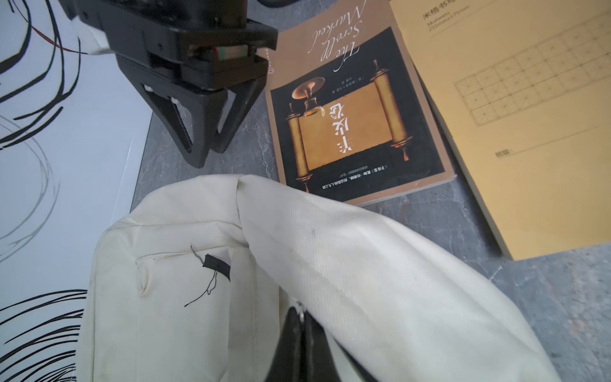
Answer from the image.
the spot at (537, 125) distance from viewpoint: 15.3 centimeters
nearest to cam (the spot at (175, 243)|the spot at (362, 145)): the spot at (362, 145)
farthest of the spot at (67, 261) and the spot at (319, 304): the spot at (67, 261)
